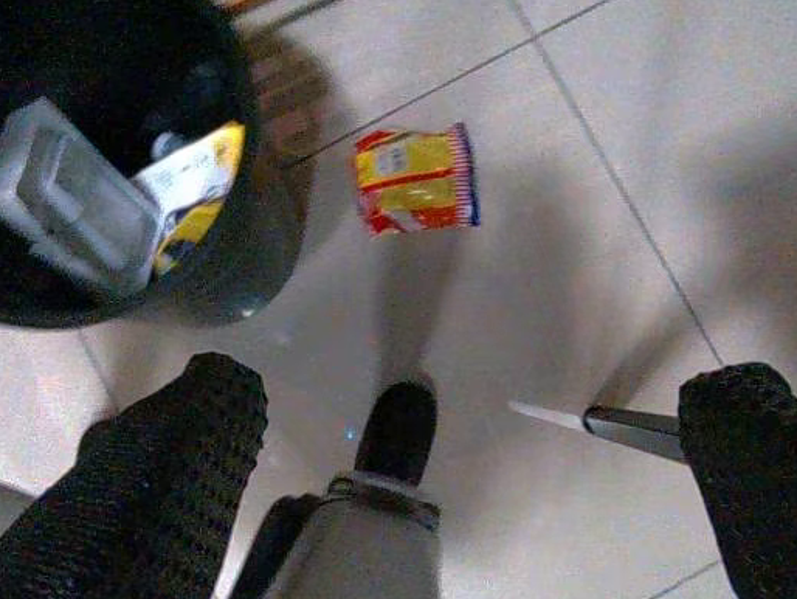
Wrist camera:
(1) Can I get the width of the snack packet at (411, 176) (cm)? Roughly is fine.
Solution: 11 cm
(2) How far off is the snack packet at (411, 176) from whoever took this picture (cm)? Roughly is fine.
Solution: 59 cm
